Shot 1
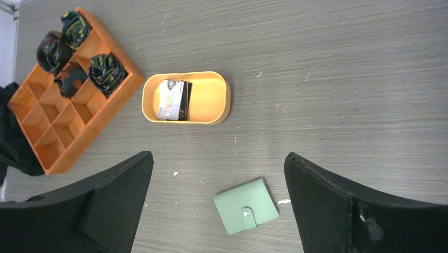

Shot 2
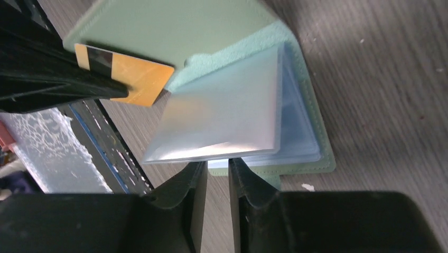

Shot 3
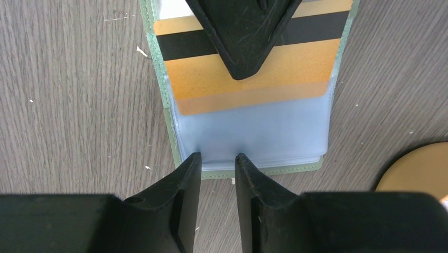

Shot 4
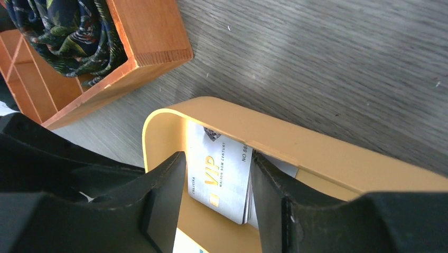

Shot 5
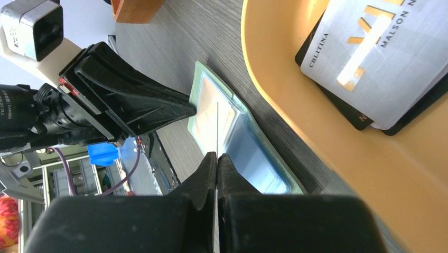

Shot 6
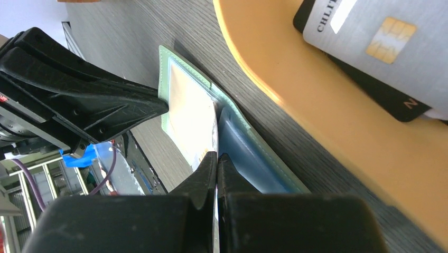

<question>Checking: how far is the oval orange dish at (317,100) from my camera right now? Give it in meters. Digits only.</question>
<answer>0.066</answer>
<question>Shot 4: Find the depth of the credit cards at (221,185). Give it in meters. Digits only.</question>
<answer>0.169</answer>
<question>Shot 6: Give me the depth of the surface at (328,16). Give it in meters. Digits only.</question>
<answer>0.076</answer>
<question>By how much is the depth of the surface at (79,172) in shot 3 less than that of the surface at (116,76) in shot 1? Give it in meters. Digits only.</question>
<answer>0.344</answer>
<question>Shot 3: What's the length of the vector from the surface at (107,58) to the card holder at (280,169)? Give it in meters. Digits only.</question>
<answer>0.130</answer>
